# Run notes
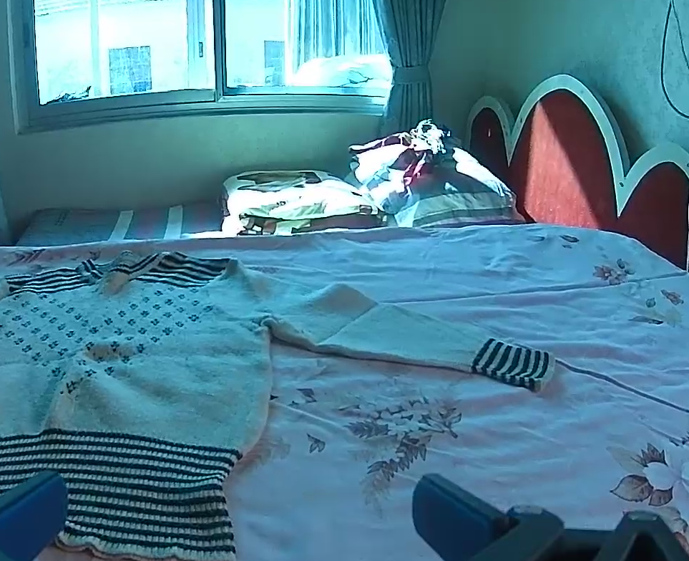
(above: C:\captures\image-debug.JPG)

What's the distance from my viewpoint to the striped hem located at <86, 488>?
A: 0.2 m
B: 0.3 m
B
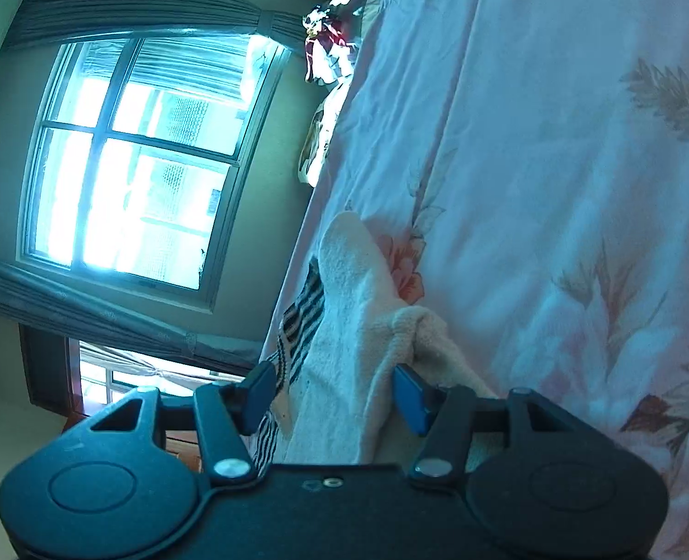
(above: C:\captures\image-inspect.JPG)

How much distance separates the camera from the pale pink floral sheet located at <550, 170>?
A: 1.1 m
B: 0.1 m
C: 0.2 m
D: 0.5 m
B
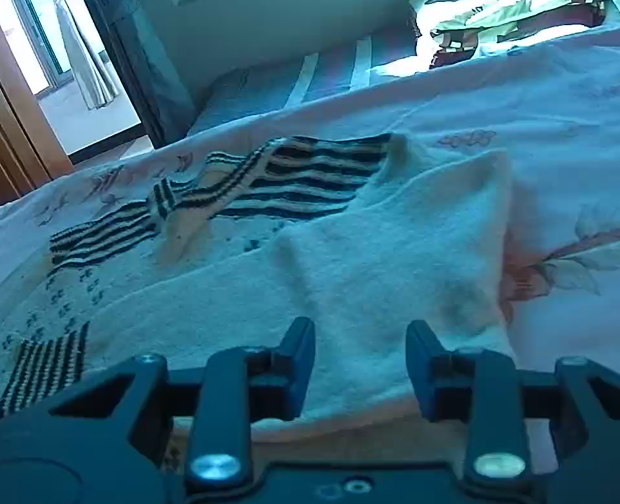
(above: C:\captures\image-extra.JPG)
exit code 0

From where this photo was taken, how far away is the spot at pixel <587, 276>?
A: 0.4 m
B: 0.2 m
B
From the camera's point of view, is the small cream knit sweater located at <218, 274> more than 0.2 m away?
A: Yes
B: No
A
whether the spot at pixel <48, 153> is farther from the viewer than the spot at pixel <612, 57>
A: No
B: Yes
B
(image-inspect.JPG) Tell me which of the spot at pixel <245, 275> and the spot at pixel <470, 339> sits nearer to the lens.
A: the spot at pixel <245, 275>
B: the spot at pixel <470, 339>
B
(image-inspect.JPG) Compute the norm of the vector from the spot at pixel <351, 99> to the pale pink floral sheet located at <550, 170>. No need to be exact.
0.3 m
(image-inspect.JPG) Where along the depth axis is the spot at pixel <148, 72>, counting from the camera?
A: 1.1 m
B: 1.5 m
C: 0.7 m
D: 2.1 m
B
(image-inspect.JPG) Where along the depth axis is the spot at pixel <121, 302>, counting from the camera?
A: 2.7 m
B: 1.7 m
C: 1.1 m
B
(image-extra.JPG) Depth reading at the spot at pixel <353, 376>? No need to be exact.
0.2 m
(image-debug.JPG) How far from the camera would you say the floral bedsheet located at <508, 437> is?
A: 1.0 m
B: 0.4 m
B
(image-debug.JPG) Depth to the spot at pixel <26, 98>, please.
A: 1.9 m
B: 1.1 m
A
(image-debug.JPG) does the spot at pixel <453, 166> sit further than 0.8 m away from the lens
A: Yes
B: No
A
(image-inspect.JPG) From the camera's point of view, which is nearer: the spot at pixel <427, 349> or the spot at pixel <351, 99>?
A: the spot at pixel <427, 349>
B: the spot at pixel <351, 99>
A
